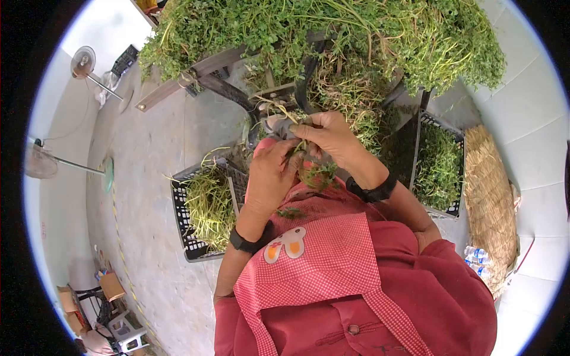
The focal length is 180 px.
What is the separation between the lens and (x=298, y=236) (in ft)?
0.828

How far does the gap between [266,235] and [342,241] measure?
0.576ft

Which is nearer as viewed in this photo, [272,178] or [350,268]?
[350,268]

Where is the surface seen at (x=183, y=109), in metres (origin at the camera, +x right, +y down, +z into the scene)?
(-0.994, -0.608, 1.211)

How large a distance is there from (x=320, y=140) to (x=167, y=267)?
4.673ft

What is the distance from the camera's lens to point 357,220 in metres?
0.254

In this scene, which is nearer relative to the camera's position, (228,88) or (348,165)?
(348,165)

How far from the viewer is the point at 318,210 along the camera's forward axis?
336 millimetres

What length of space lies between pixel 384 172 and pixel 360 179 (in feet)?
0.138

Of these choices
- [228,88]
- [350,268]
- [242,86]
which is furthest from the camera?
[242,86]

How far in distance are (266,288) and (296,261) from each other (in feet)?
0.165

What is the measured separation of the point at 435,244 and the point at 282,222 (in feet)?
0.919

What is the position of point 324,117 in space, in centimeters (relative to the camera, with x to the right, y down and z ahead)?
(3.7, -10.3, 28.1)

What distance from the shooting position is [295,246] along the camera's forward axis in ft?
0.763

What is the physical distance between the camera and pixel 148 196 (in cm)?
108.1

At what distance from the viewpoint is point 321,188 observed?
0.399 metres

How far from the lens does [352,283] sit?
18.0cm

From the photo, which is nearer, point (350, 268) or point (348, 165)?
point (350, 268)

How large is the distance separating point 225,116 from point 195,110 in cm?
32.6

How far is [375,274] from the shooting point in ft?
0.596

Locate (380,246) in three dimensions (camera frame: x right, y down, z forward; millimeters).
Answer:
(103, 86, 213)

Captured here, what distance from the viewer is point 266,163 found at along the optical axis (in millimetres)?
259

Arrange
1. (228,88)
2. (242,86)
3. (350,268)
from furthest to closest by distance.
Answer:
(242,86) → (228,88) → (350,268)
